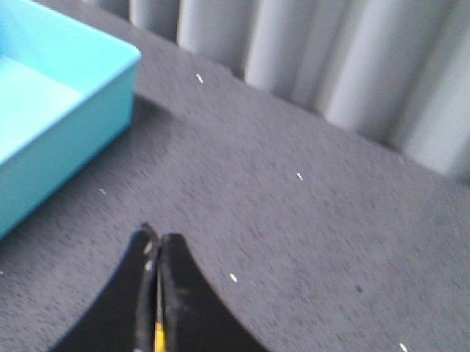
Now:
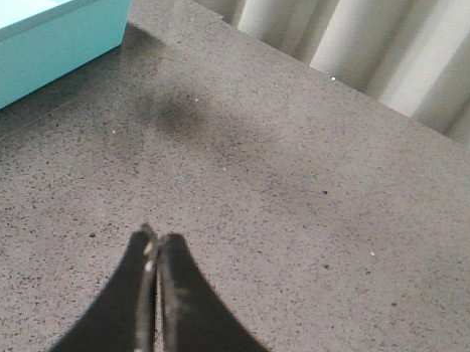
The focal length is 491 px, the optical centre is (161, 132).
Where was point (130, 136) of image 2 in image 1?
hidden
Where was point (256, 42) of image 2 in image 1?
[267, 98]
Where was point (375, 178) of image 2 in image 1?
[410, 257]
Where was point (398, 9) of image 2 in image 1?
[416, 59]
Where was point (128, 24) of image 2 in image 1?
[133, 97]
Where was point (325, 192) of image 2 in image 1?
[356, 284]
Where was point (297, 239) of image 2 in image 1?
[330, 351]
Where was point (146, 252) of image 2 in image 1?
on the gripper
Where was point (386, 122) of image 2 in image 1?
[416, 181]
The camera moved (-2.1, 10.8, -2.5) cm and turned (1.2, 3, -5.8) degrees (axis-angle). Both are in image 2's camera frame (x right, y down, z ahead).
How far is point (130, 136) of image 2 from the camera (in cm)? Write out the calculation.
In image 1: hidden, so can't triangulate
Estimated depth ≈ 50.7 cm
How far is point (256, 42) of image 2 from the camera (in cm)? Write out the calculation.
In image 1: (267, 98)
Lens distortion: small
With the camera's turn undone = (267, 98) rotated by (-1.2, -3, 5.8) degrees = (243, 118)
Parallax in y = 118 − 42 = 76 px
Pixels from centre = 118 − 132 = -14 px
Depth = (focal length × move down − pixels from centre × move ahead) ÷ parallax = (491 × 10.8 − (-14) × (-2.5)) ÷ 76 = (5302.8 − 35) ÷ 76 = 5267.8 ÷ 76 = 69.3 cm
